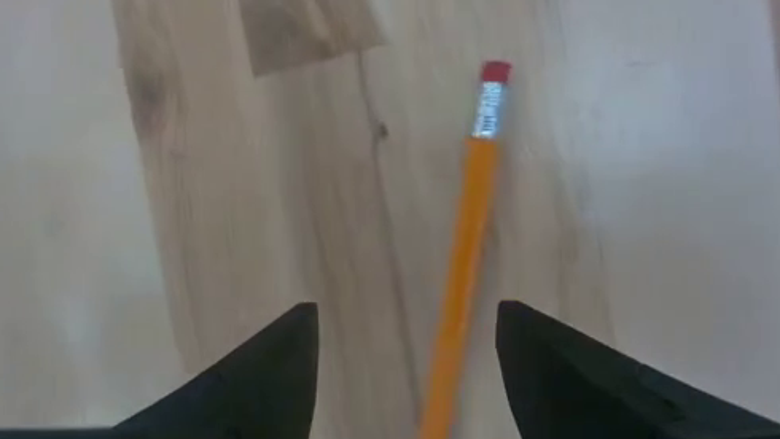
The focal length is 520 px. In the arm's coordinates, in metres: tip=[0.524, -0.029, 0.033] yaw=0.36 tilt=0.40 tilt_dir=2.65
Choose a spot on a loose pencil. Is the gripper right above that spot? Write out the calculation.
Loose pencil: pixel (460, 266)
Going straight down, the gripper lands at: (433, 288)
Offset right in the picture ≈ 0.008 m
Offset up in the picture ≈ 0.007 m
Picture right, in the arm's axes = (cos(yaw), sin(yaw)) = (cos(0.36), sin(0.36)) = (0.936, 0.352)
Picture up, in the arm's axes = (-sin(yaw), cos(yaw)) = (-0.352, 0.936)
Move = offset right * picture right + offset up * picture up = 0.008 * (0.936, 0.352) + 0.007 * (-0.352, 0.936) = (0.005, 0.009) m
New position = tip + move = (0.524, -0.029) + (0.005, 0.009) = (0.529, -0.020) m
Distance to move = sqrt(0.005^2 + 0.009^2) = 0.010 m
Lined up (within 0.02 m)? 0.010 < 0.02, so yes
